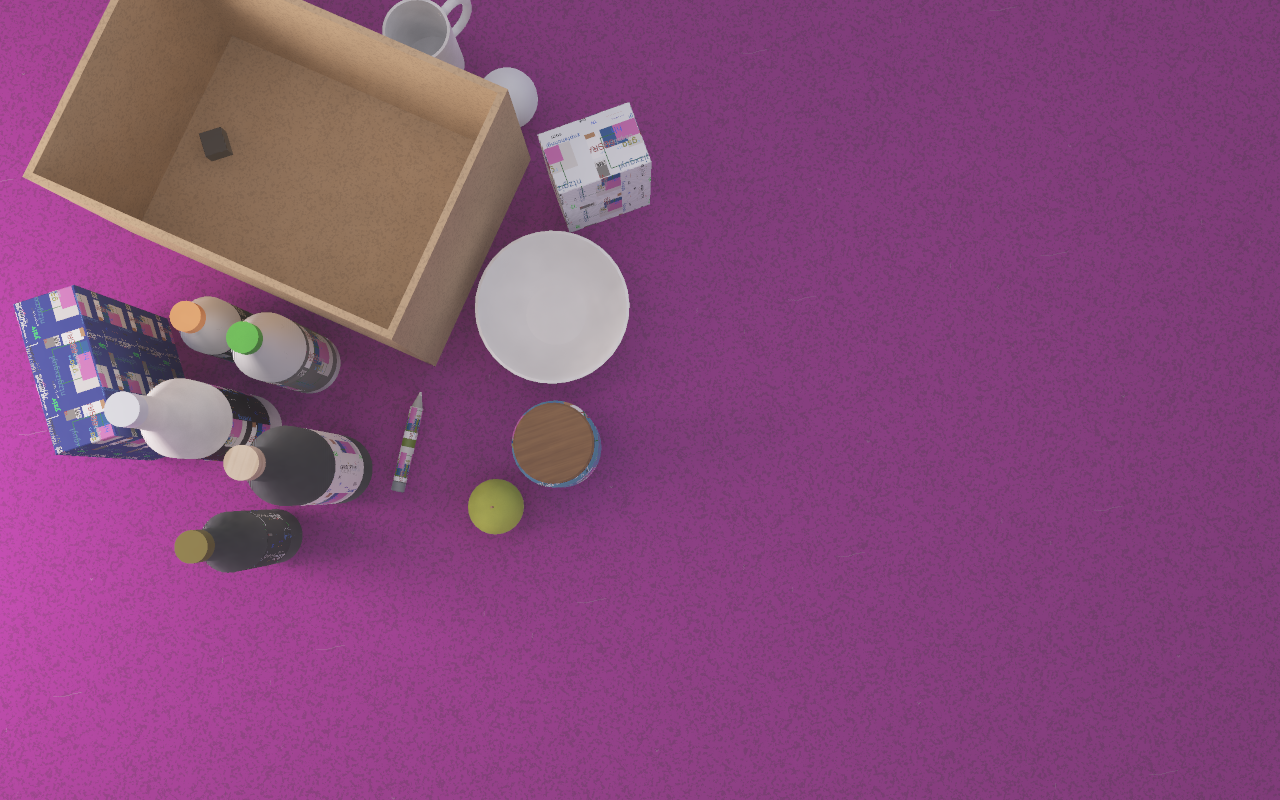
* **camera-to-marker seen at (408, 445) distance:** 4 ft.
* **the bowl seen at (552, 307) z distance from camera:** 4 ft.
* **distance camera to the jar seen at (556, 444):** 4 ft.
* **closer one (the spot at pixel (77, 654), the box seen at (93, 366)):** The box seen at (93, 366).
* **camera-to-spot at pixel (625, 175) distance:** 4 ft.
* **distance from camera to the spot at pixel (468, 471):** 4 ft.
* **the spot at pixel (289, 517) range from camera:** 4 ft.
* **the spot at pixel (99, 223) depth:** 4 ft.
